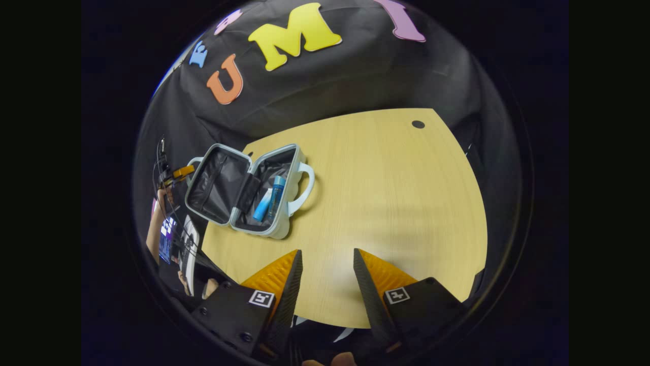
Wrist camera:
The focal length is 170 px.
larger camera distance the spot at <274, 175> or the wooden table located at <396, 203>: the spot at <274, 175>
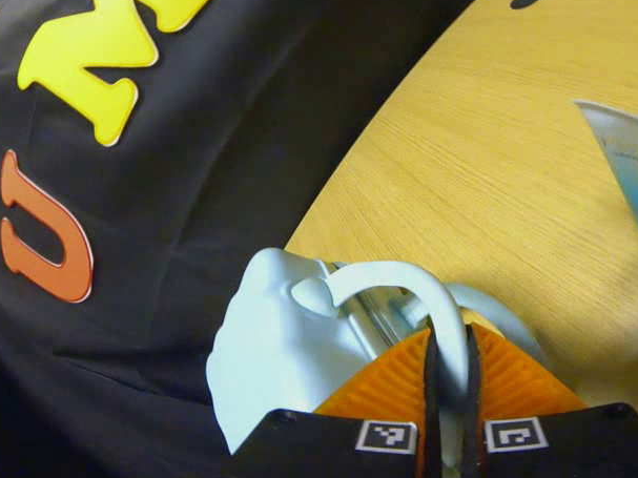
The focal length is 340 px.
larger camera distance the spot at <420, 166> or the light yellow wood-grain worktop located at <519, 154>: the spot at <420, 166>
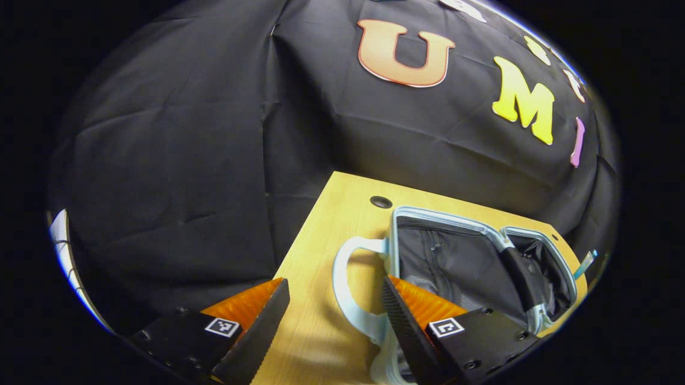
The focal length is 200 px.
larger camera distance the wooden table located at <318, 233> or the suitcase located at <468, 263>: the wooden table
